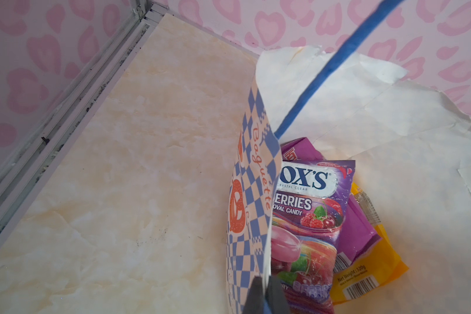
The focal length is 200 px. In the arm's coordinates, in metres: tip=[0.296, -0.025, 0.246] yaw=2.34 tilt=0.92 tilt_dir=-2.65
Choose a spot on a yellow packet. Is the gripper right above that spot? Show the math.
Yellow packet: at (352, 279)
Going straight down, the gripper lands at: (238, 281)
Error right in the picture: about 0.177 m
Error up in the picture: about -0.008 m
Picture right, in the arm's axes = (cos(yaw), sin(yaw)) = (cos(2.34), sin(2.34)) = (-0.696, 0.718)
Picture up, in the arm's axes = (-sin(yaw), cos(yaw)) = (-0.718, -0.696)
Move = error right * picture right + error up * picture up = 0.177 * (-0.696, 0.718) + (-0.008) * (-0.718, -0.696) = (-0.117, 0.133) m
New position = tip + move = (0.296, -0.025) + (-0.117, 0.133) = (0.179, 0.108) m
Distance to move = sqrt((-0.117)^2 + 0.133^2) = 0.177 m
Lined up (within 0.02 m)? 0.177 >= 0.02, so no
